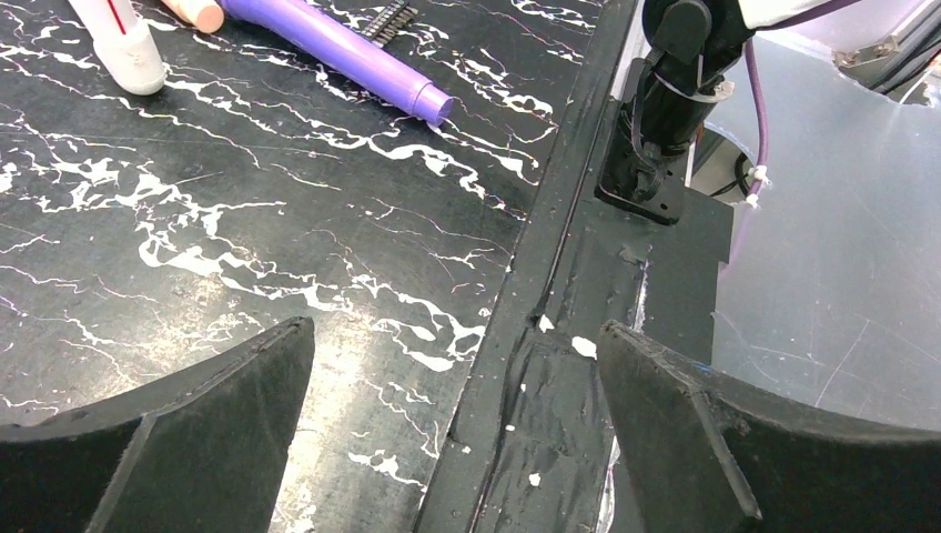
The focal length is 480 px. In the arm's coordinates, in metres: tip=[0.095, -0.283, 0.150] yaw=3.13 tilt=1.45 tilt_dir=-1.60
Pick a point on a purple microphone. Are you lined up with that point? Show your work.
Purple microphone: pixel (383, 78)
Spot straight below the gripper: (412, 435)
Gap right in the picture ≈ -0.040 m
Gap up in the picture ≈ 0.260 m
Picture right, in the arm's axes = (cos(yaw), sin(yaw)) = (cos(3.13), sin(3.13)) = (-1.000, 0.012)
Picture up, in the arm's axes = (-sin(yaw), cos(yaw)) = (-0.012, -1.000)
Move = gap right · picture right + gap up · picture up = -0.040 · (-1.000, 0.012) + 0.260 · (-0.012, -1.000) = (0.037, -0.260) m
Target = tip + move = (0.095, -0.283) + (0.037, -0.260) = (0.132, -0.543) m
Distance to move = √(0.037² + (-0.260)²) = 0.263 m
Lined up (within 0.02 m)? 0.263 ≥ 0.02, so no
